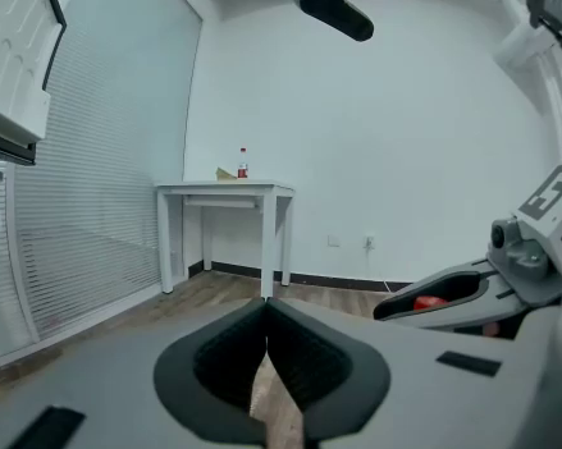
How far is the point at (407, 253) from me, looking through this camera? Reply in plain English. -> Roughly 4.4ft from the viewpoint.
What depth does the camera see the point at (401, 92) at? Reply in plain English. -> 3.8ft from the camera.
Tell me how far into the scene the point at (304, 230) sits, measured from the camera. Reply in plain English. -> Roughly 4.7ft from the viewpoint.
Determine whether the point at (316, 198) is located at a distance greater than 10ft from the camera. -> no
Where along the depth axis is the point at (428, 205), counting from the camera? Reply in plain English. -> About 4.1ft.
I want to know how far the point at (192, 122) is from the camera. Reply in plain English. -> 4.2ft, roughly.
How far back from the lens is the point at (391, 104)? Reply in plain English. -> Close to 3.9ft.
